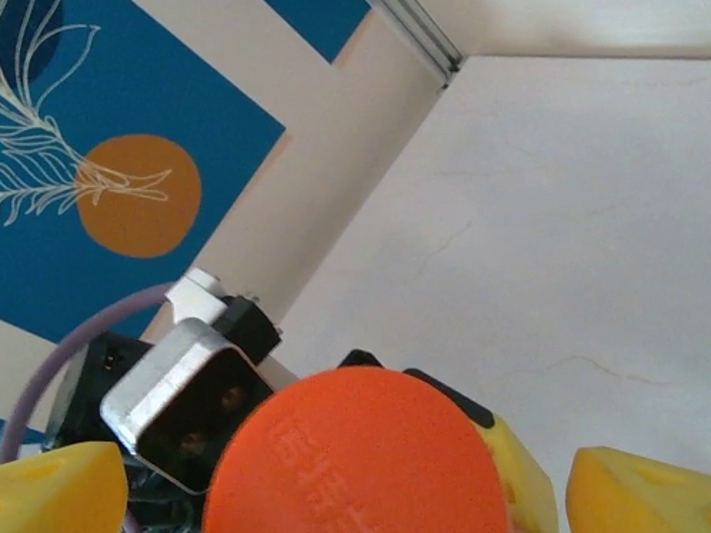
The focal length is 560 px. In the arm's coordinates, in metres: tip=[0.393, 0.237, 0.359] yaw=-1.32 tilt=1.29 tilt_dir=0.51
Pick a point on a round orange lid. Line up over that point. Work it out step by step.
Round orange lid: pixel (356, 497)
Where the gripper would land: (346, 470)
Gap right in the image ≈ 0.006 m
Gap up in the image ≈ -0.007 m
Image right, in the arm's axes = (cos(yaw), sin(yaw)) = (cos(-1.32), sin(-1.32)) = (0.248, -0.969)
Image up, in the arm's axes = (-sin(yaw), cos(yaw)) = (0.969, 0.248)
Move = gap right × image right + gap up × image up = 0.006 × (0.248, -0.969) + (-0.007) × (0.969, 0.248) = (-0.005, -0.008) m
New position = tip + move = (0.393, 0.237) + (-0.005, -0.008) = (0.388, 0.229) m
Distance to move = √((-0.005)² + (-0.008)²) = 0.009 m
Lined up already (within 0.02 m)? 0.009 < 0.02, so yes
